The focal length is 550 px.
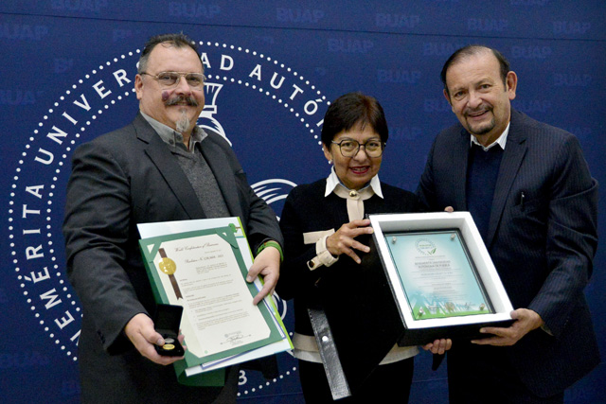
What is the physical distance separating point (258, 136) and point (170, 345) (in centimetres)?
164

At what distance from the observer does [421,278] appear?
1659 mm

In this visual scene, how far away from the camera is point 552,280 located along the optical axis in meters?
1.78

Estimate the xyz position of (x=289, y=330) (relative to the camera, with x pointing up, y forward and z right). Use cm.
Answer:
(-67, 287, -7)

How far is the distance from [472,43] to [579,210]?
1.57 metres

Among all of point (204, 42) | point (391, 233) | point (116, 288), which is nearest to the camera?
point (116, 288)

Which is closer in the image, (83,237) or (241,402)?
(83,237)

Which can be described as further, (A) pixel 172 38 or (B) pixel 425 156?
(B) pixel 425 156

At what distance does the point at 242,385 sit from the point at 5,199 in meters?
1.44

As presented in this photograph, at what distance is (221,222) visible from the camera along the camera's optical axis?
1647 mm

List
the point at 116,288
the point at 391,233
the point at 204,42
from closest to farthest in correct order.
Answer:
the point at 116,288, the point at 391,233, the point at 204,42

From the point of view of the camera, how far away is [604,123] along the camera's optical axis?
10.5ft

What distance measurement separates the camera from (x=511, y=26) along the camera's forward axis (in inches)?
122

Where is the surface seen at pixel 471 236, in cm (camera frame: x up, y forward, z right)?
(-11, 174, 53)

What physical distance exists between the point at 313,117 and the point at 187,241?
1493 mm

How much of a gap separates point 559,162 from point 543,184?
90mm

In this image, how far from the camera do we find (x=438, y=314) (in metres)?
1.59

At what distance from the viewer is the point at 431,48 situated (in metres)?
3.03

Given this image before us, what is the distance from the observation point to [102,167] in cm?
157

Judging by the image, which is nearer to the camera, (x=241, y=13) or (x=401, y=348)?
(x=401, y=348)

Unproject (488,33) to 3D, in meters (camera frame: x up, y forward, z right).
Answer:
(0.94, 3.08, 1.03)

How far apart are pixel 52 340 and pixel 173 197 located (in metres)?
1.37

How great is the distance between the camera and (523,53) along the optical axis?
10.2 ft
